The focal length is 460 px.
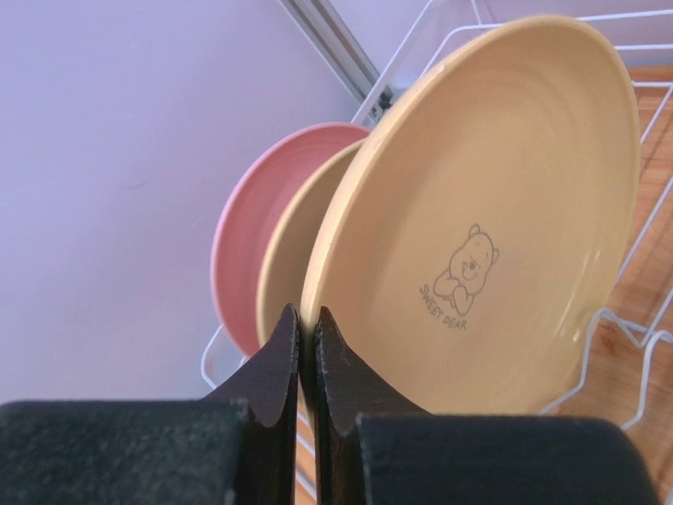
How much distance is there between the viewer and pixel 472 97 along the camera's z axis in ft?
0.496

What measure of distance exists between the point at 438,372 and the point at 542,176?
9.0 centimetres

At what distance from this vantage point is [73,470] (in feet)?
0.097

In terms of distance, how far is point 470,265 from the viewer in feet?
0.603

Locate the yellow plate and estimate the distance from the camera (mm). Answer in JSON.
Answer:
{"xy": [490, 210], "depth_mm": 180}

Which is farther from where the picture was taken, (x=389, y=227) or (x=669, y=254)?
(x=669, y=254)

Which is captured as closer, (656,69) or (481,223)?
(481,223)

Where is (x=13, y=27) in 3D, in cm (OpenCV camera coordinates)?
(-25.1, -17.6, 33.9)

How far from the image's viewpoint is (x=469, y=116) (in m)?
0.155

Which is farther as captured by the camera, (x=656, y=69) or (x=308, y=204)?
(x=656, y=69)

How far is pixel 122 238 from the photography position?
0.434m

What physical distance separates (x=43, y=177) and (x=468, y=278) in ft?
1.214

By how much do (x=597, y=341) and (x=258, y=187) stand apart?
256mm

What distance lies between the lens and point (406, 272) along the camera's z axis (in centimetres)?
16.5

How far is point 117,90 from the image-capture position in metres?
0.400

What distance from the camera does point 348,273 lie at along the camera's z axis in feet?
0.470

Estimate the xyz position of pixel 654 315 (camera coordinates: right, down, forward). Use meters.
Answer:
(0.211, 0.042, 0.310)

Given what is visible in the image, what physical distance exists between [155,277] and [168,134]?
147mm
